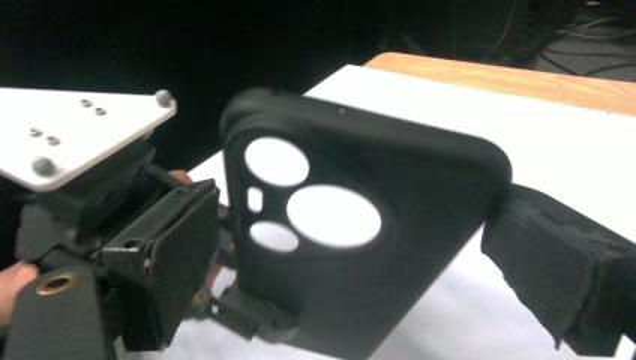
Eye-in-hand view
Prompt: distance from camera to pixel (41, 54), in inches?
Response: approx. 28.4 in

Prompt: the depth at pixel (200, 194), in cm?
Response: approx. 8.3 cm

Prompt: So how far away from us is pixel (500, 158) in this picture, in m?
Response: approx. 0.075 m

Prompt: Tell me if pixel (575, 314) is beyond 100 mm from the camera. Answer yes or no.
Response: no

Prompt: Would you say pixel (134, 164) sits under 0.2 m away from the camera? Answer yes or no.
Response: yes

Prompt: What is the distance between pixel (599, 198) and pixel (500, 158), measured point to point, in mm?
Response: approx. 279 mm

